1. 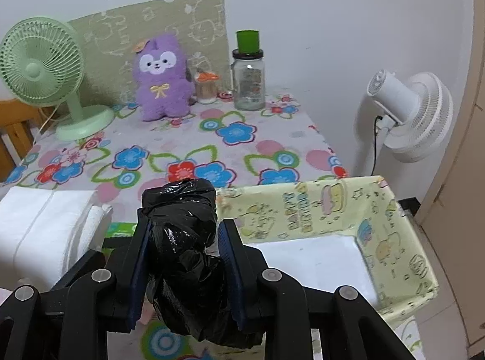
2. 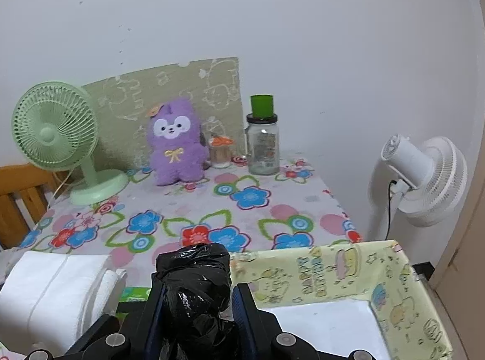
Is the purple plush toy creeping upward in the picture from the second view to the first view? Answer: Yes
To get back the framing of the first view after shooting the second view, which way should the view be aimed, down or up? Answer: Down
